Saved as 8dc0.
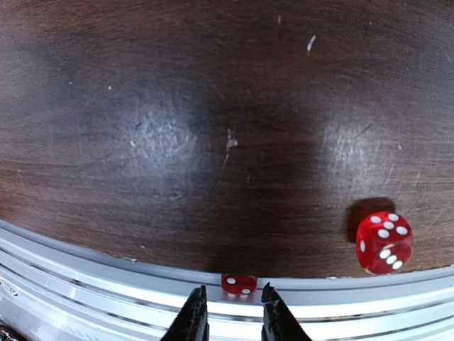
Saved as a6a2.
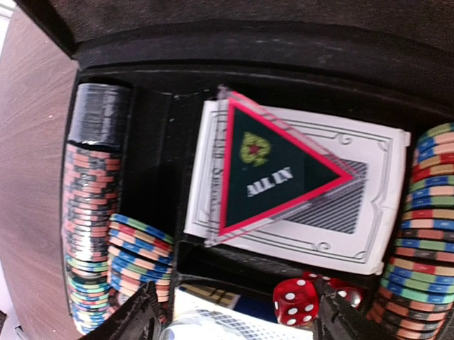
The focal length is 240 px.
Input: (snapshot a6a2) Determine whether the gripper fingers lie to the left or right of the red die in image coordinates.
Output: left
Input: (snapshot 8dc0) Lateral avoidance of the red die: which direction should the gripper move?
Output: left
